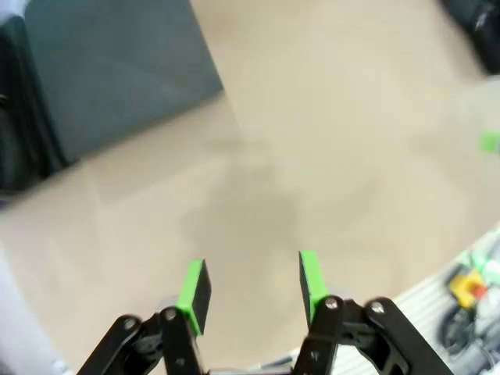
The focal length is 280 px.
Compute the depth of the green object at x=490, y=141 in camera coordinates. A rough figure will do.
398 mm
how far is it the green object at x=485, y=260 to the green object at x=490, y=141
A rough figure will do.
347 mm
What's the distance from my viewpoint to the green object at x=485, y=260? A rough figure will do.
542 mm
